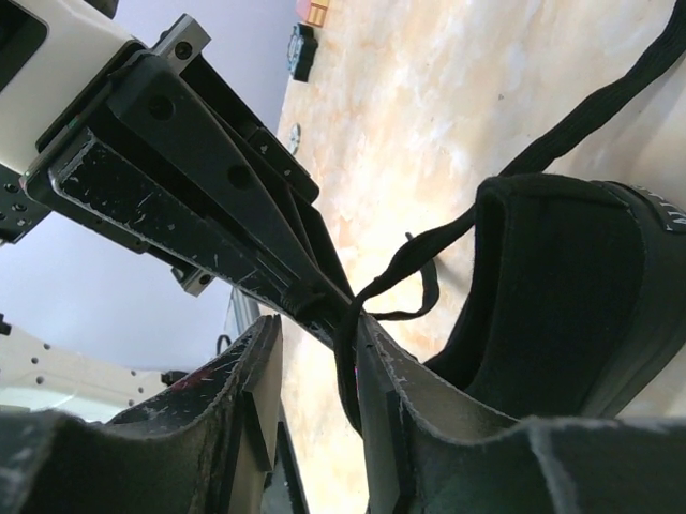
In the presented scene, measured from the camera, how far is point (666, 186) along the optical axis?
0.537 feet

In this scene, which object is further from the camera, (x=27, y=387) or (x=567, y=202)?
(x=27, y=387)

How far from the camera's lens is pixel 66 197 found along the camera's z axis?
14.0cm

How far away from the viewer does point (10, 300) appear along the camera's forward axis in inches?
30.00

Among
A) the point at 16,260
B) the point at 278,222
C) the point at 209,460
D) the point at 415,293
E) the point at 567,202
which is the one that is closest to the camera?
the point at 209,460

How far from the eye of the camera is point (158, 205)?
0.151 metres

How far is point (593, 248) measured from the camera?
138mm

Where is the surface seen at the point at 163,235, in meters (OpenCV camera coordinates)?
(-0.061, -0.007, 0.155)

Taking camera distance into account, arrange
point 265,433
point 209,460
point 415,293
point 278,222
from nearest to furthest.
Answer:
point 209,460
point 265,433
point 278,222
point 415,293

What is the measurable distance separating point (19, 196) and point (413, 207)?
0.230 meters

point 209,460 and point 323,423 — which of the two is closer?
point 209,460

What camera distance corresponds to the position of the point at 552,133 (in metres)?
0.203

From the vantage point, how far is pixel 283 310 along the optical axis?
0.541 feet

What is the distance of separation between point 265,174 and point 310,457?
349 mm

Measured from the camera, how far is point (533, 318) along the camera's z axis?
0.144m

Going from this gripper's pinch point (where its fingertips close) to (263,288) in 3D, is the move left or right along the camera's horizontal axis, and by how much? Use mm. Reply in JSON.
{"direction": "left", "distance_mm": 19}

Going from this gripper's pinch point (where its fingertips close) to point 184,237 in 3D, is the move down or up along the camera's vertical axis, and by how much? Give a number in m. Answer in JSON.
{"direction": "up", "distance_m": 0.028}

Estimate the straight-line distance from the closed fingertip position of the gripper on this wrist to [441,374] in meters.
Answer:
0.055

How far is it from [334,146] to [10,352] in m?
0.360

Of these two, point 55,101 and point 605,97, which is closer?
point 55,101

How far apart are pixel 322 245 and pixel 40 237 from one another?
0.710 metres

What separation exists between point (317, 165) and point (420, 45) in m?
0.203

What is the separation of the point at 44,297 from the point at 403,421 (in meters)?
0.880

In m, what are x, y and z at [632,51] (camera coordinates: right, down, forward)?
(0.111, -0.079, 0.180)

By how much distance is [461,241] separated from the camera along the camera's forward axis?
0.265 m

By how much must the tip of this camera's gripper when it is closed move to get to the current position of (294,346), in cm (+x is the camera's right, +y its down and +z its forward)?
(-4.7, 8.0, 37.7)

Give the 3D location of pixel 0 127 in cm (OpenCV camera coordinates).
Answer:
(-10.8, -4.1, 14.2)
